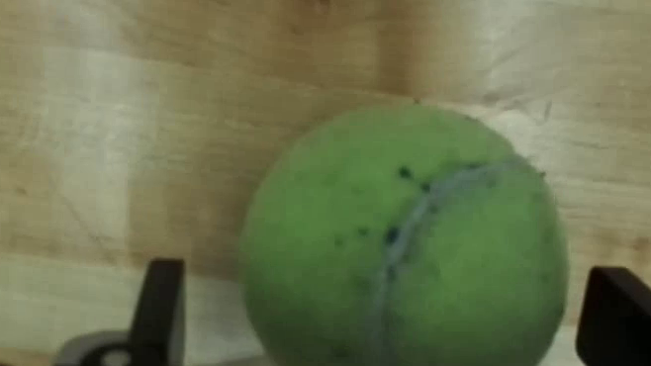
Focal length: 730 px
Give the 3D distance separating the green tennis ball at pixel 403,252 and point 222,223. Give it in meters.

Roughly 0.065 metres.

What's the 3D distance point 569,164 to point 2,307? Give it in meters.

Roughly 0.150 metres.

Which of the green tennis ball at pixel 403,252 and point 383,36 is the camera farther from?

Point 383,36.

